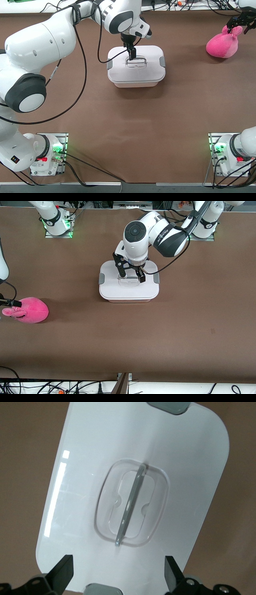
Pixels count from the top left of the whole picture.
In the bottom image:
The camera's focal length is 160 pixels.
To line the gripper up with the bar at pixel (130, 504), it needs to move 1.2 centimetres right.
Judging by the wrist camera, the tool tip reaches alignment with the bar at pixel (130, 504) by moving up.
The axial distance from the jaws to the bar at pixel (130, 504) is 6.6 centimetres.
